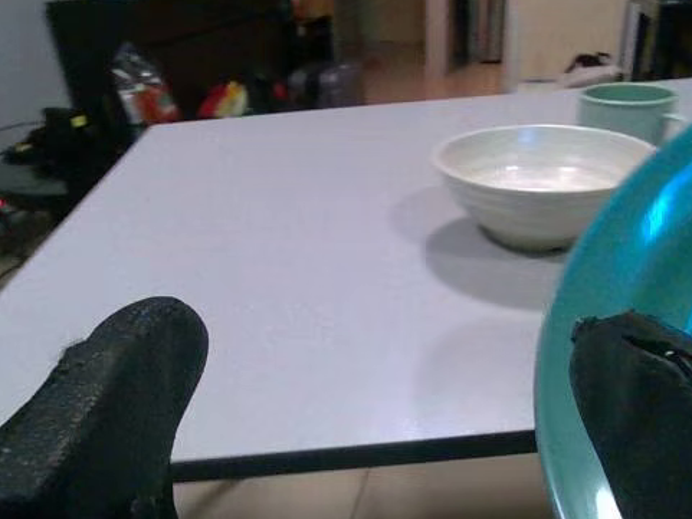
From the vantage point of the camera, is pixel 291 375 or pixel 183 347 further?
pixel 291 375

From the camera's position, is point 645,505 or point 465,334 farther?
point 465,334

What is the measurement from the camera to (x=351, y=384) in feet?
0.999

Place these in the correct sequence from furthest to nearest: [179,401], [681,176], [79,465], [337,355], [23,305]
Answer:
1. [23,305]
2. [337,355]
3. [681,176]
4. [179,401]
5. [79,465]

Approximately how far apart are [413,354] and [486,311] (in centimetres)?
5.7

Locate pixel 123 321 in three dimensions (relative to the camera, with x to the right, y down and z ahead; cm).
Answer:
(-3.3, 0.9, 8.5)

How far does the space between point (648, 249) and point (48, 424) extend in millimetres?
162

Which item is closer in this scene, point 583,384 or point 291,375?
point 583,384

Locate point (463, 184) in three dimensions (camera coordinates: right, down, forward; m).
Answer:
(0.072, -0.045, 0.362)

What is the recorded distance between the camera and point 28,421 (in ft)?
0.210

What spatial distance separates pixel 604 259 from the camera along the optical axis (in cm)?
16.7

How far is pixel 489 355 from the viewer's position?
1.022 ft

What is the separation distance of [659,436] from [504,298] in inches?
11.23

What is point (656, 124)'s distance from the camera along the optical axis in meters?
0.456

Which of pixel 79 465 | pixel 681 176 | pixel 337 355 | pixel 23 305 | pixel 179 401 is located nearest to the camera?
pixel 79 465

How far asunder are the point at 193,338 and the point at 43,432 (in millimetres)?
37

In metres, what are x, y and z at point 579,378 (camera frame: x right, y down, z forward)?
(0.040, 0.021, 0.100)

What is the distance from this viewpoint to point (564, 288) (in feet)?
0.526

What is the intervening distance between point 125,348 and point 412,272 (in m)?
0.328

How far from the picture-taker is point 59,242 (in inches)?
19.84

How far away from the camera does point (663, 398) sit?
0.249ft

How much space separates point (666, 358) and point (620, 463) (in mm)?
18

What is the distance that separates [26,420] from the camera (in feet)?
0.211
